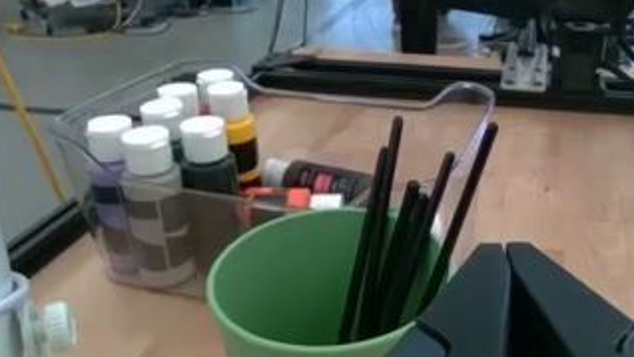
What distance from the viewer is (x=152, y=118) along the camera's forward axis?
450mm

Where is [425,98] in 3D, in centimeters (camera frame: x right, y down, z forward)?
(12.9, -9.4, 75.0)

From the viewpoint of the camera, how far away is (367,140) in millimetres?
647

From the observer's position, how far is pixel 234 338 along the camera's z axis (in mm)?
220

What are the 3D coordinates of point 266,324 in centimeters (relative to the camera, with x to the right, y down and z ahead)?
(-1.9, 5.8, 27.0)

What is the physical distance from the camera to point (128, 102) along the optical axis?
1.572 feet

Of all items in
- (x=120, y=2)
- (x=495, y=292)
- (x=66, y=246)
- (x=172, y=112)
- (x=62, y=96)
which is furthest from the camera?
(x=120, y=2)

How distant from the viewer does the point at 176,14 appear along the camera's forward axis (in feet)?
16.578

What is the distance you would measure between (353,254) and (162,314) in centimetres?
19.5

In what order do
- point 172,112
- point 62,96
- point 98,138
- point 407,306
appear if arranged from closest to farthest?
point 407,306 < point 98,138 < point 172,112 < point 62,96

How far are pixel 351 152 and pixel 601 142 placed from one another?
0.814 feet

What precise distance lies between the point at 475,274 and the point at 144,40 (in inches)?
181.34

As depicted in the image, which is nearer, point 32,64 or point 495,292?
point 495,292

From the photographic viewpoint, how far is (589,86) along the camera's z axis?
68.4cm

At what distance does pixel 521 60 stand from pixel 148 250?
506 millimetres

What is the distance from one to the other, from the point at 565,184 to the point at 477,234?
0.377ft

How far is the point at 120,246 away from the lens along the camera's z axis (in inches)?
17.60

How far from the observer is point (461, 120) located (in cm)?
67.9

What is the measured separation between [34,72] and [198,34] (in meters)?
1.028

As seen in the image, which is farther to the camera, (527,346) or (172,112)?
(172,112)

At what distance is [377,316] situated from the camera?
26.0 cm

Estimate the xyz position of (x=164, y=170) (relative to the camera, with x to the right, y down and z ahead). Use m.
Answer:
(-0.089, -0.005, 0.412)

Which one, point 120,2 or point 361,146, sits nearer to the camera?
point 361,146
